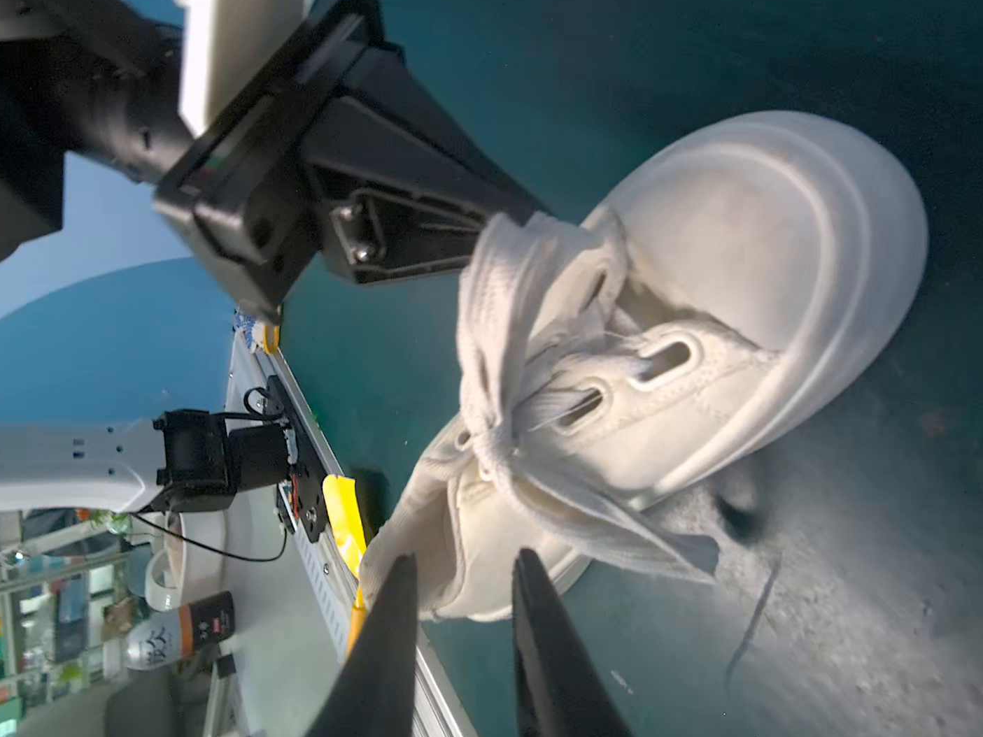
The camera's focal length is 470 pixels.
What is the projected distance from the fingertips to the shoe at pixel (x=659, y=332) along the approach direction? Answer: approx. 0.062 m
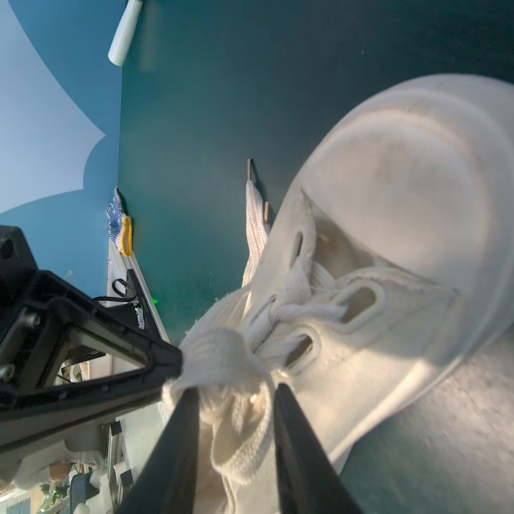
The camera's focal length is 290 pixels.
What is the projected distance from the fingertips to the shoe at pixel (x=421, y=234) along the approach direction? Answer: approx. 0.016 m
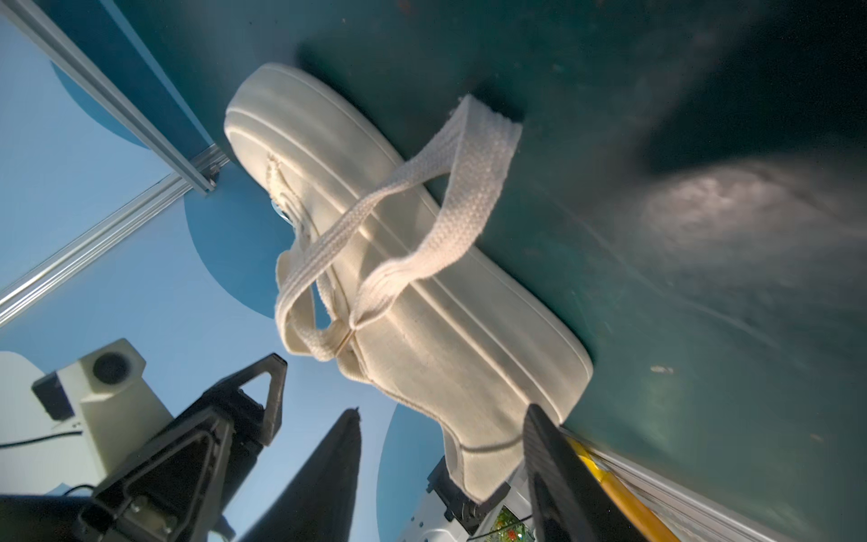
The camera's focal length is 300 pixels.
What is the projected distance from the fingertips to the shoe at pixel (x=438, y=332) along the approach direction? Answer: approx. 0.051 m
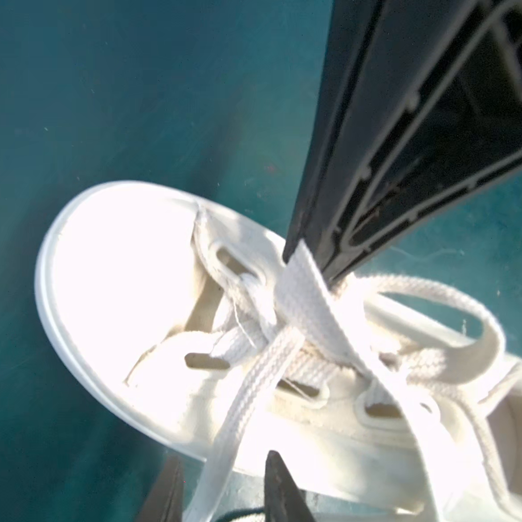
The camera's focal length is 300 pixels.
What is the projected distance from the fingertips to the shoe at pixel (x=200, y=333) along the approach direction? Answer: approx. 0.034 m
